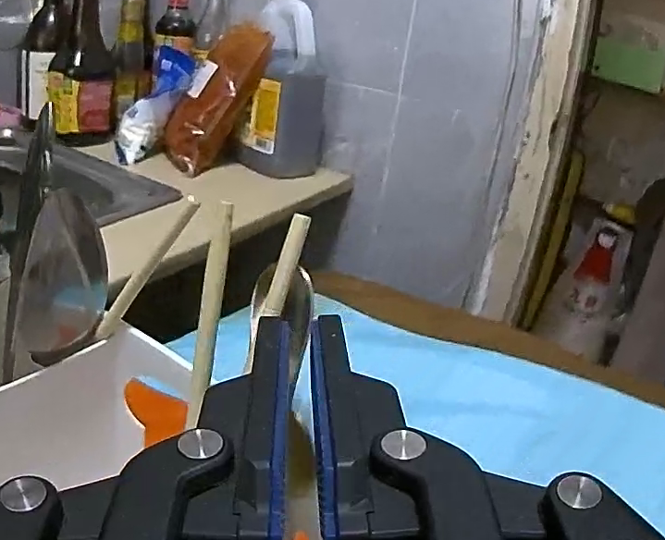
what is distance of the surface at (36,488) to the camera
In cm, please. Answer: 7.0 centimeters
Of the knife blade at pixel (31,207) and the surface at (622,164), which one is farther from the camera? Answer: the surface at (622,164)
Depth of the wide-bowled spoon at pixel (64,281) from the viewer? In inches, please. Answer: 6.2 inches
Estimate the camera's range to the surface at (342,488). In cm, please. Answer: 7.9 centimeters
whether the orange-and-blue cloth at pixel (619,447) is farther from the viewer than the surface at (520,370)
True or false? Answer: false
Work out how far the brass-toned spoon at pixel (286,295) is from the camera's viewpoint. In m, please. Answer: 0.150 meters
